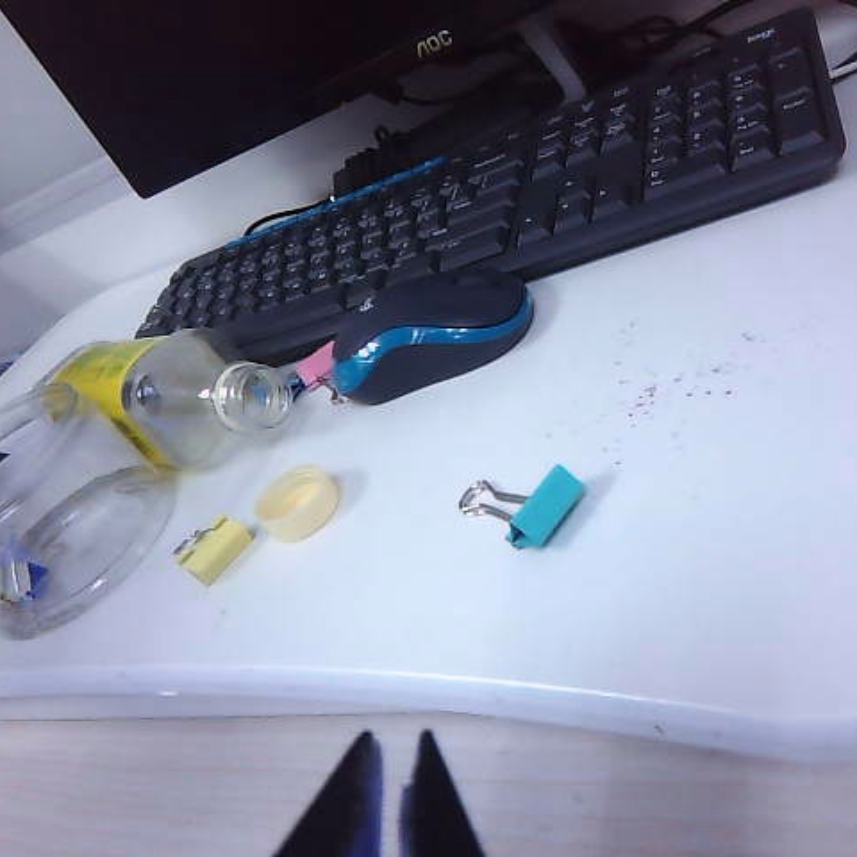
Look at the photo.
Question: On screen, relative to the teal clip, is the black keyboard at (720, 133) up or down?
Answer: Up

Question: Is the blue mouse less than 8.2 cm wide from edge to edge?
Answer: Yes

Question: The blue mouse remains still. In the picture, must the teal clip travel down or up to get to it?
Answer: Up

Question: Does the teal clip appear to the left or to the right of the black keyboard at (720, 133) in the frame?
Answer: Left

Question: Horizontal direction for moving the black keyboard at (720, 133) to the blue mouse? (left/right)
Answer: Left

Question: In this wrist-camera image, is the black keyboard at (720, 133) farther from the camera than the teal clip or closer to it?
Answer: Farther

